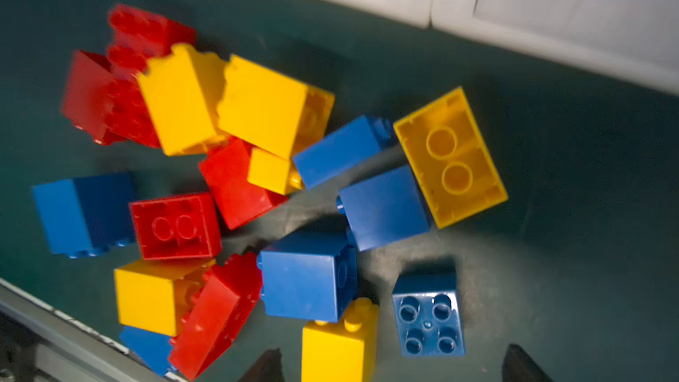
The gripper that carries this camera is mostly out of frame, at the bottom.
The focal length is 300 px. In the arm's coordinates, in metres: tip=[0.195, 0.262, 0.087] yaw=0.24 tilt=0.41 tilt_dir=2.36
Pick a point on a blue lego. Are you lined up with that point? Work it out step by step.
Blue lego: at (82, 205)
Spot straight below the gripper: (406, 292)
Error right in the image ≈ -0.181 m
Error up in the image ≈ 0.038 m
Image right, in the arm's axes = (cos(yaw), sin(yaw)) = (cos(0.24), sin(0.24)) = (0.971, 0.238)
Image up, in the arm's axes = (-sin(yaw), cos(yaw)) = (-0.238, 0.971)
Move = error right × image right + error up × image up = -0.181 × (0.971, 0.238) + 0.038 × (-0.238, 0.971) = (-0.185, -0.006) m
New position = tip + move = (0.195, 0.262) + (-0.185, -0.006) = (0.010, 0.256) m
Distance to move = √((-0.185)² + (-0.006)²) = 0.185 m
Lined up (within 0.02 m)? 0.185 ≥ 0.02, so no
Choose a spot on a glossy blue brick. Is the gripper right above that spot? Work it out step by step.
Glossy blue brick: at (382, 203)
Spot straight below the gripper: (406, 292)
Error right in the image ≈ -0.012 m
Error up in the image ≈ 0.041 m
Image right, in the arm's axes = (cos(yaw), sin(yaw)) = (cos(0.24), sin(0.24)) = (0.971, 0.238)
Image up, in the arm's axes = (-sin(yaw), cos(yaw)) = (-0.238, 0.971)
Move = error right × image right + error up × image up = -0.012 × (0.971, 0.238) + 0.041 × (-0.238, 0.971) = (-0.021, 0.037) m
New position = tip + move = (0.195, 0.262) + (-0.021, 0.037) = (0.174, 0.299) m
Distance to move = √((-0.021)² + 0.037²) = 0.043 m
Lined up (within 0.02 m)? 0.043 ≥ 0.02, so no
